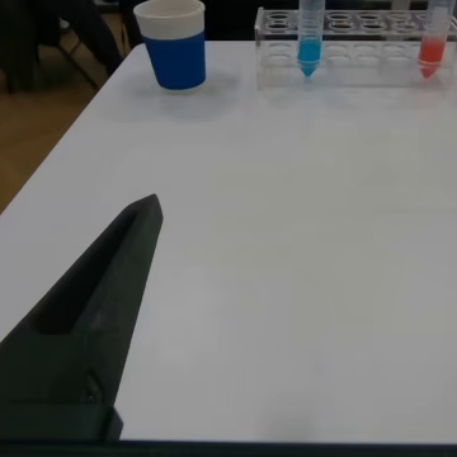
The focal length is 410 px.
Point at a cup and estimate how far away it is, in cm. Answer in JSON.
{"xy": [170, 18], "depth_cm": 42.1}
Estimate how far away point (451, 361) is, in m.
0.241
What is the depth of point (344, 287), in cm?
28.1
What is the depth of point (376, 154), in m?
0.397
